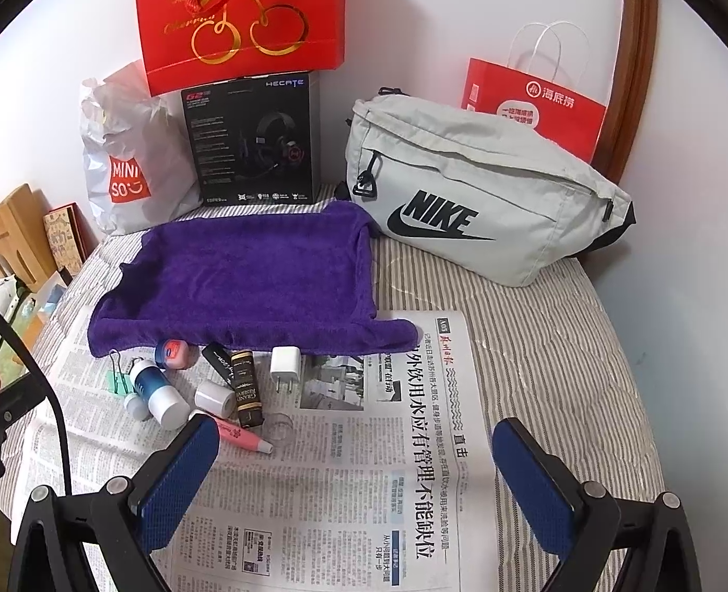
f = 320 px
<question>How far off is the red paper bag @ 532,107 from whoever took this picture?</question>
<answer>The red paper bag @ 532,107 sits about 38.6 centimeters away.</answer>
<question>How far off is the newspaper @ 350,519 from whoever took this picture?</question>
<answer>The newspaper @ 350,519 sits about 21.2 centimeters away.</answer>
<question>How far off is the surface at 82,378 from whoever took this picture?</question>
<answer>The surface at 82,378 sits about 27.8 centimeters away.</answer>
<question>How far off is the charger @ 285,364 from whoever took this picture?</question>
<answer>The charger @ 285,364 sits about 29.3 centimeters away.</answer>
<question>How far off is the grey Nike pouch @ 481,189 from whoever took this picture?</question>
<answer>The grey Nike pouch @ 481,189 sits about 36.6 centimeters away.</answer>
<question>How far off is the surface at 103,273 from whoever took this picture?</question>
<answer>The surface at 103,273 sits about 41.6 centimeters away.</answer>
